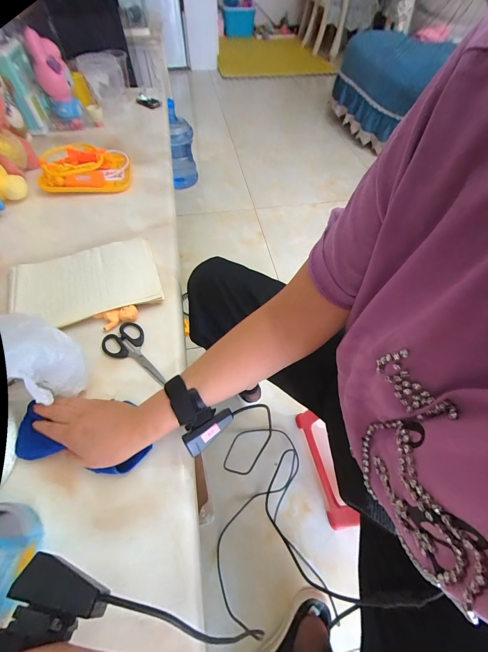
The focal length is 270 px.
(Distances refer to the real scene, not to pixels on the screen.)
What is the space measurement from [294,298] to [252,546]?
66.1cm

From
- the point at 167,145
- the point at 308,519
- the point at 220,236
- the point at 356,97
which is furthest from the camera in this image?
the point at 356,97

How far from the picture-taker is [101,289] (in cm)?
48.9

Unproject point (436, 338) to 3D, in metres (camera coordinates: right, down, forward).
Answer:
(0.133, 0.009, 0.187)

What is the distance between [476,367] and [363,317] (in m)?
0.087

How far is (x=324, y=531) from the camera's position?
2.249 ft

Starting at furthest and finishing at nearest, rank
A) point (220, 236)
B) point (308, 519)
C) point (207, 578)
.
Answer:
point (220, 236) > point (308, 519) > point (207, 578)

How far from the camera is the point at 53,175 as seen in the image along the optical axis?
62.5 centimetres

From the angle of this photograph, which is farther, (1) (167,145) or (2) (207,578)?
(1) (167,145)

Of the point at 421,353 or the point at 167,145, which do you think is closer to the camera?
the point at 421,353

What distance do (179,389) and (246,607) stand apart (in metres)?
0.574

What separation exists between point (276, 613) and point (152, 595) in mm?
458

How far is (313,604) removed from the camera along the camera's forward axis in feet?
1.851

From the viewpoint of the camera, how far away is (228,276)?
0.509 meters

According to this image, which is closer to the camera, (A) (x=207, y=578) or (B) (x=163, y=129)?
(A) (x=207, y=578)

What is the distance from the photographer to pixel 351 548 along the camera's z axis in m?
0.645

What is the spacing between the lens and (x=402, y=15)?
5.458 feet

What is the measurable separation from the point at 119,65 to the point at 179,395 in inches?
39.09

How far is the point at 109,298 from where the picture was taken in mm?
476

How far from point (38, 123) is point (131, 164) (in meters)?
0.306

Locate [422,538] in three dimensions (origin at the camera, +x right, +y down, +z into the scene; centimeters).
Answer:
(13.5, 16.0, 20.3)

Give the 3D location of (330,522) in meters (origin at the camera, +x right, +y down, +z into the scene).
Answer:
(0.225, 0.511, 0.701)

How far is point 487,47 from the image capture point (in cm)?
14.2
